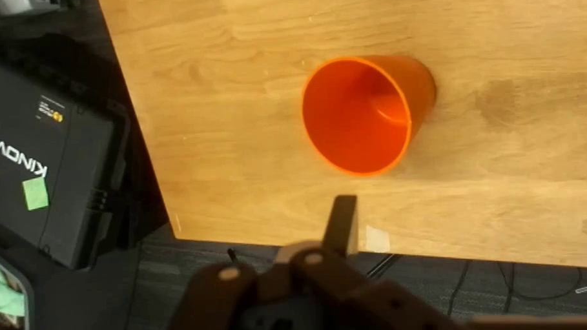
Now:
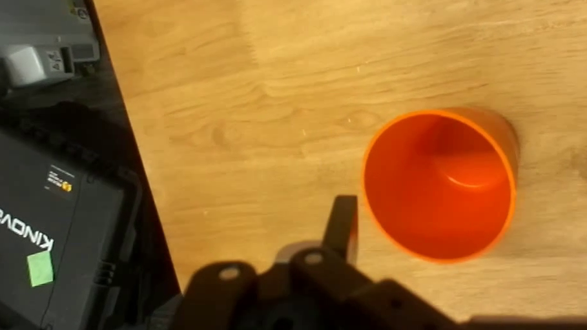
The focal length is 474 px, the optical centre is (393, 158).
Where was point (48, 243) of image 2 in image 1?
[41, 170]
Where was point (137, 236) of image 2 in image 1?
[126, 166]
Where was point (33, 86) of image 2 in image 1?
[19, 16]
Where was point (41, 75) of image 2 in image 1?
[27, 5]
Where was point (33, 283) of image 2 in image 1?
[30, 206]
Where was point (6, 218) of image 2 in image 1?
[0, 145]
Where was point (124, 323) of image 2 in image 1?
[117, 247]
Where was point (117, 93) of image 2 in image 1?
[104, 29]
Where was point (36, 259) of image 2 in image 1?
[31, 184]
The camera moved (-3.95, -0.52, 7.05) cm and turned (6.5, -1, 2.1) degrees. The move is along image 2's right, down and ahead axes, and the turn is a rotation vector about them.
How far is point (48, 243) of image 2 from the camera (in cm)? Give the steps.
Match in image 1: (41, 170)
Lens distortion: small
Corrected for the turn = (41, 170) rotated by (-6.5, 1, -2.1) degrees = (52, 236)
Parallax in y = 236 − 243 = -7 px, too small to triangulate
Depth ≈ 115.8 cm
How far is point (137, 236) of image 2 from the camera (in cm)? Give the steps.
Match in image 1: (126, 166)
Lens distortion: small
Corrected for the turn = (126, 166) rotated by (-6.5, 1, -2.1) degrees = (136, 229)
Parallax in y = 229 − 236 = -7 px, too small to triangulate
Depth ≈ 116.2 cm
